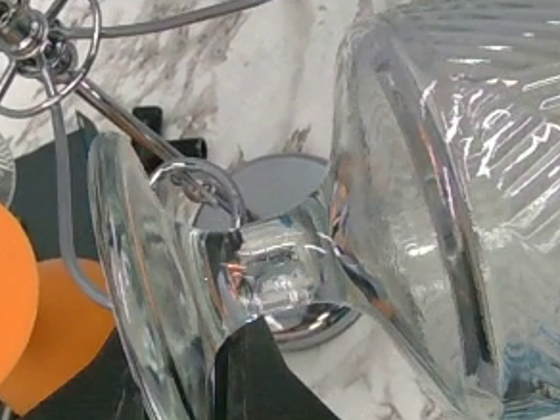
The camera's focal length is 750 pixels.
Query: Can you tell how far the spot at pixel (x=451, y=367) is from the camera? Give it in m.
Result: approximately 0.103 metres
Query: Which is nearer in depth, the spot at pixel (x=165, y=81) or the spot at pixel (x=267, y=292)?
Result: the spot at pixel (x=267, y=292)
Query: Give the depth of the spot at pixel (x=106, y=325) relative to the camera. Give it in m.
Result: approximately 0.310 metres
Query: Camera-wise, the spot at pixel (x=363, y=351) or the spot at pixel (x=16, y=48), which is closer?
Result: the spot at pixel (x=16, y=48)
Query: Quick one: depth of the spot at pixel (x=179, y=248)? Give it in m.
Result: approximately 0.110 metres
